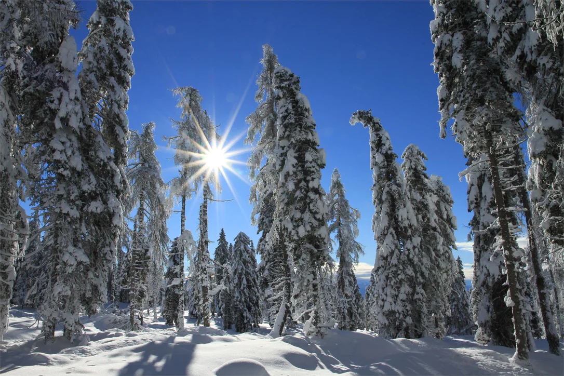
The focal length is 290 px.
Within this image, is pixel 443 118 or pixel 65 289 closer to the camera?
pixel 65 289

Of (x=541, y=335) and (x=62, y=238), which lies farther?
(x=541, y=335)

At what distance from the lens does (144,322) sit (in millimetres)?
32094

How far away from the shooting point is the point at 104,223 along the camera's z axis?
11008mm

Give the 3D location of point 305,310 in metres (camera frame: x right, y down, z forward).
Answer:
(1.03, 5.33, 12.59)

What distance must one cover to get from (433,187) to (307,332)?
640 inches

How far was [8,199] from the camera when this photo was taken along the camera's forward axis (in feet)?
29.7

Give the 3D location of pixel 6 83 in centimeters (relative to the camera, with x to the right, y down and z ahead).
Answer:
(-906, -342, 951)

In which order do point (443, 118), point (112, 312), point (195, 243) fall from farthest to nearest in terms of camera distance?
point (112, 312) > point (195, 243) > point (443, 118)

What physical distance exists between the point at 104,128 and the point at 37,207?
172 inches

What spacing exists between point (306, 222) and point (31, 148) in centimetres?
1069

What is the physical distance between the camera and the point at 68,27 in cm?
1075

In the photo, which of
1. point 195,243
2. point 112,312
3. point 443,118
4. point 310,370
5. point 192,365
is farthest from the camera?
point 112,312

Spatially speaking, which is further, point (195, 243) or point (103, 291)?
point (195, 243)

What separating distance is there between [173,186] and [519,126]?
52.8 feet

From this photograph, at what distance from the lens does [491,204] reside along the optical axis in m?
15.4

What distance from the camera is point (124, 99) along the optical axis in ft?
40.9

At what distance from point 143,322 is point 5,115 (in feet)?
98.1

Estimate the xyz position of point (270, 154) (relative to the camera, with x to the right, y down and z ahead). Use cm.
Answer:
(-65, -185, 1600)

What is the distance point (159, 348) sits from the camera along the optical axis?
811cm

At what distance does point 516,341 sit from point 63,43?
60.2 ft

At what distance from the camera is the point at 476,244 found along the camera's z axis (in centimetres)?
1609

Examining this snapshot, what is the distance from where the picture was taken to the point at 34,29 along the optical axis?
386 inches
